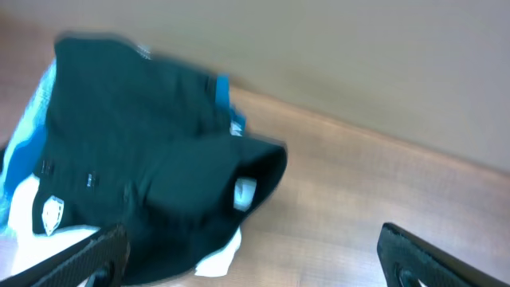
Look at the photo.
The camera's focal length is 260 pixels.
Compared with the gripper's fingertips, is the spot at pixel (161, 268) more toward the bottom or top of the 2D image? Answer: The spot at pixel (161, 268) is nearer the bottom of the 2D image than the gripper's fingertips.
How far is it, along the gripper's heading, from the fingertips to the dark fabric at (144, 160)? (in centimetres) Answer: It's 11.5 centimetres.
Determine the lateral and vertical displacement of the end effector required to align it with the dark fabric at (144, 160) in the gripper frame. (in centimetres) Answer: Go 9.1 centimetres to the left and 3.4 centimetres down.
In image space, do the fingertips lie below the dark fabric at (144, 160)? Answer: Yes.
